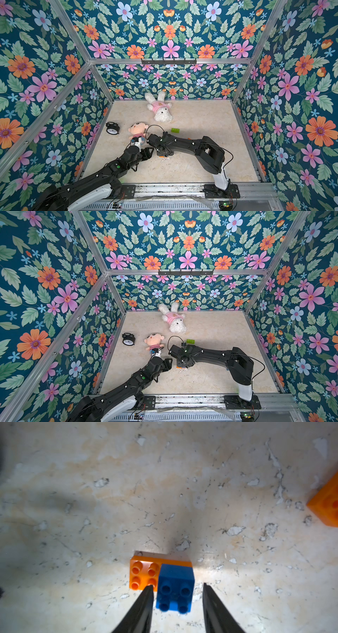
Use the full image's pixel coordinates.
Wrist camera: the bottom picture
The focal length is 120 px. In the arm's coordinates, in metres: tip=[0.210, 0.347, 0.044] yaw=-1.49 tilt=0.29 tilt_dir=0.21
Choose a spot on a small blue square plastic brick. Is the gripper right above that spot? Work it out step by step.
Small blue square plastic brick: at (175, 581)
Where the gripper would land: (173, 592)
Gap right in the image ≈ 0.002 m
Gap up in the image ≈ 0.011 m
Image right, in the arm's axes = (cos(yaw), sin(yaw)) = (cos(-1.49), sin(-1.49)) = (0.081, -0.997)
Image up, in the arm's axes = (-sin(yaw), cos(yaw)) = (0.997, 0.081)
Move = gap right * image right + gap up * image up = 0.002 * (0.081, -0.997) + 0.011 * (0.997, 0.081) = (0.011, -0.001) m
New position = tip + move = (0.210, 0.347) + (0.011, -0.001) = (0.221, 0.346) m
Length of the move = sqrt(0.011^2 + (-0.001)^2) = 0.011 m
Lined up (within 0.02 m)? 0.011 < 0.02, so yes
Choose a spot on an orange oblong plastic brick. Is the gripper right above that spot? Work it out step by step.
Orange oblong plastic brick: at (142, 574)
Where the gripper would land: (173, 592)
Gap right in the image ≈ -0.031 m
Gap up in the image ≈ 0.003 m
Image right, in the arm's axes = (cos(yaw), sin(yaw)) = (cos(-1.49), sin(-1.49)) = (0.081, -0.997)
Image up, in the arm's axes = (-sin(yaw), cos(yaw)) = (0.997, 0.081)
Move = gap right * image right + gap up * image up = -0.031 * (0.081, -0.997) + 0.003 * (0.997, 0.081) = (0.000, 0.031) m
New position = tip + move = (0.210, 0.347) + (0.000, 0.031) = (0.210, 0.378) m
Length of the move = sqrt(0.000^2 + 0.031^2) = 0.031 m
Lined up (within 0.02 m)? 0.031 >= 0.02, so no
